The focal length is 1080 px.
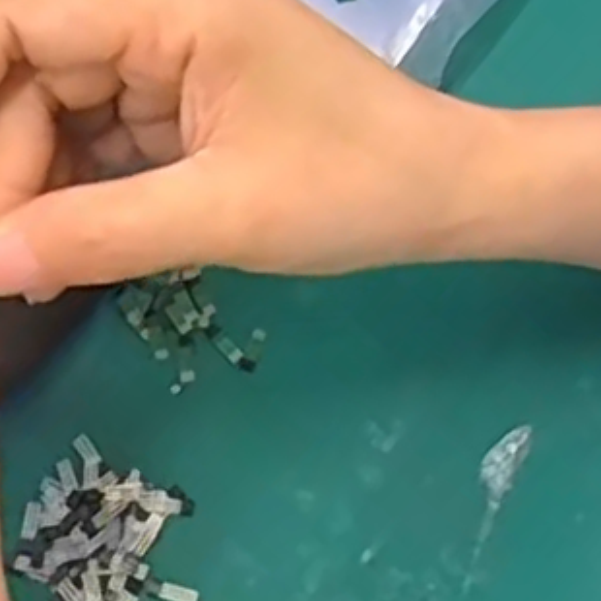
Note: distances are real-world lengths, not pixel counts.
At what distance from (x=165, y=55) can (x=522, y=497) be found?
0.514 ft

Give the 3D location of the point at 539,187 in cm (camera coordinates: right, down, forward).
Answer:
(5.4, -2.5, 23.8)

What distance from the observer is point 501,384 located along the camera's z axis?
11.88 inches

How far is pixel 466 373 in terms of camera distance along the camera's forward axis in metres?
0.30

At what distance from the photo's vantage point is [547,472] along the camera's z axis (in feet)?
0.97

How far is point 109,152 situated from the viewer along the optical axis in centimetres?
25.8

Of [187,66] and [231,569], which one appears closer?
[187,66]

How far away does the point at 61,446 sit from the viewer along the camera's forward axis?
29.8 centimetres

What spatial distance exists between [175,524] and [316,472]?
3.8 cm

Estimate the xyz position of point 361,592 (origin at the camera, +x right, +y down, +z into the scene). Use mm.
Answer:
(16, 73, 283)

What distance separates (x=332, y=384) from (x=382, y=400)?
15mm

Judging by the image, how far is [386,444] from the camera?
29.8 centimetres

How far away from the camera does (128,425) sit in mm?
300

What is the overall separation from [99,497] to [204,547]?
0.03 metres

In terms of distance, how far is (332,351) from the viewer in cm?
30.7

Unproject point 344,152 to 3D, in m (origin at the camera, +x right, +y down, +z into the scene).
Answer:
(0.009, -0.030, 0.216)

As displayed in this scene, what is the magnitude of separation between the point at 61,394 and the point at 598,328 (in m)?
0.15

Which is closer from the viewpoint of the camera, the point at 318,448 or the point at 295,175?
the point at 295,175

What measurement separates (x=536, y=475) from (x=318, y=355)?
68mm

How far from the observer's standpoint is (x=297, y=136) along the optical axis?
0.21 m
